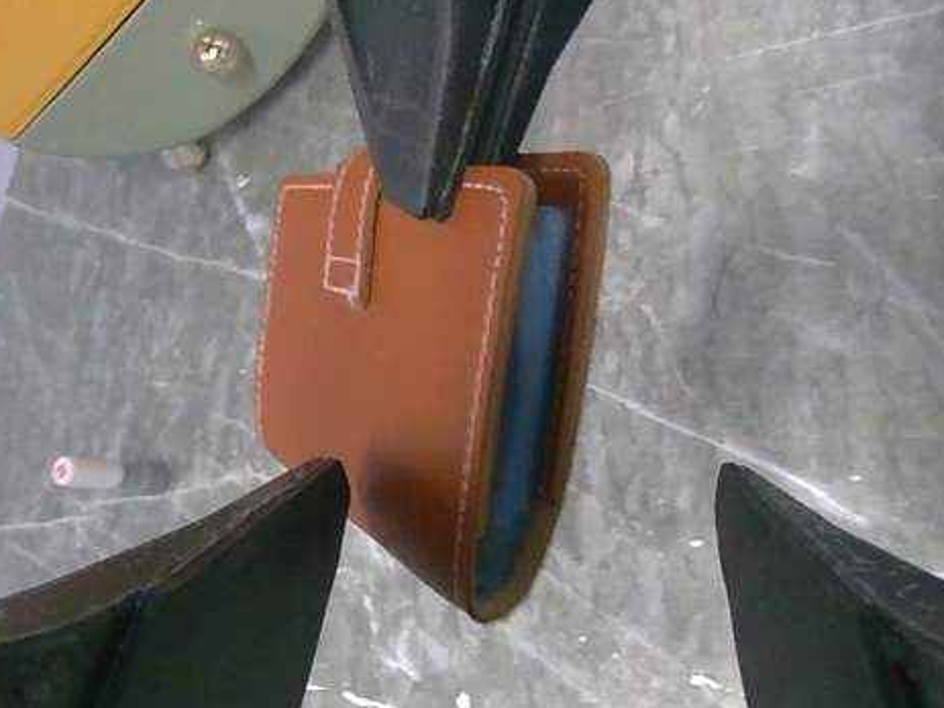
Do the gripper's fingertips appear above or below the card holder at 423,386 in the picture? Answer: Below.
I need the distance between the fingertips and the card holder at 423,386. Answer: About 0.034 metres.
